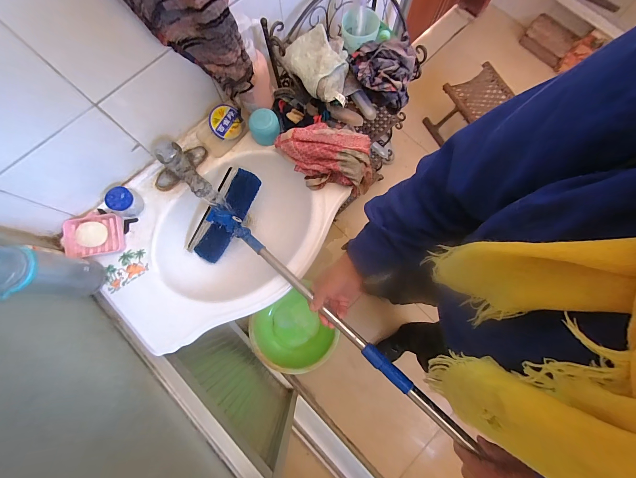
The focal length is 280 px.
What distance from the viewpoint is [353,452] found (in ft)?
3.705

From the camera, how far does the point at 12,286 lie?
42.1 cm

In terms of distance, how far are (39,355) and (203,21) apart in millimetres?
566

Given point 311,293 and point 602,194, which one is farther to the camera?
point 311,293

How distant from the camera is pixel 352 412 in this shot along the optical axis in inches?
46.07

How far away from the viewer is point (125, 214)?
0.597 metres

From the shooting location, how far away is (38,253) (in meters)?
0.466

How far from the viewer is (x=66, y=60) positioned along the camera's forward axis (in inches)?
15.75

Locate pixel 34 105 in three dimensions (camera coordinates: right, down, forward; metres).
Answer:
(-0.416, -0.196, 0.415)

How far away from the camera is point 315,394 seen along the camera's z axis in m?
1.166

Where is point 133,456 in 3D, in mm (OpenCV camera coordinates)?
(-288, 338, 440)

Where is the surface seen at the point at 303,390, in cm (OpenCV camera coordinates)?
(-5.9, 61.8, 115.9)

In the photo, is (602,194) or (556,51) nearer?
(602,194)

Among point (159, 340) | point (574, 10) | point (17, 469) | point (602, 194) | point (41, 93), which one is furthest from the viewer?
point (574, 10)

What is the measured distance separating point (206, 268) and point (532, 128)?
626mm

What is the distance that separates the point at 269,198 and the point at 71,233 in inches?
16.41

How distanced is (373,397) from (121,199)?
3.793 feet

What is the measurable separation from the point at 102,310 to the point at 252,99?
54.1 cm

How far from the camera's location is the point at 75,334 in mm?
507

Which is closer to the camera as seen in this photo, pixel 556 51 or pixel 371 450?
pixel 371 450

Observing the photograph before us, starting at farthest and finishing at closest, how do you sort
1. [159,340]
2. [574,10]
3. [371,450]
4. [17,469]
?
[574,10], [371,450], [159,340], [17,469]

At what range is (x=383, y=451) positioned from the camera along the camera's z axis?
1.137m

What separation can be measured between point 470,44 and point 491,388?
2.023m
